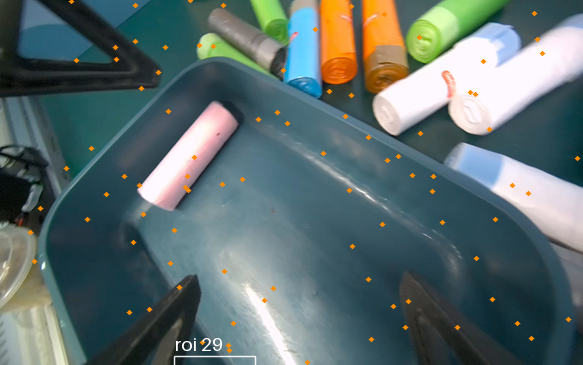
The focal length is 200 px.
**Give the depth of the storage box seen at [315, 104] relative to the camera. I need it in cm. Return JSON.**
{"estimate_cm": 18.3}

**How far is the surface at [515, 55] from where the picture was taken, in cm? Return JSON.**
{"estimate_cm": 20.4}

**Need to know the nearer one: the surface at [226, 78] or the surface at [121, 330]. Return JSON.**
{"estimate": "surface at [121, 330]"}

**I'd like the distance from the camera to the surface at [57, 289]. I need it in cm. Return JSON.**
{"estimate_cm": 16.2}

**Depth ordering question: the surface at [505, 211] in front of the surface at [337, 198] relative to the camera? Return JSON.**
{"estimate": true}

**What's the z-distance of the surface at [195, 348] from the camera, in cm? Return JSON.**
{"estimate_cm": 18.6}

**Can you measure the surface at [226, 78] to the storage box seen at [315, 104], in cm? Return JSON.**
{"estimate_cm": 12.8}

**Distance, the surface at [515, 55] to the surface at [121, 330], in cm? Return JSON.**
{"estimate_cm": 43.1}

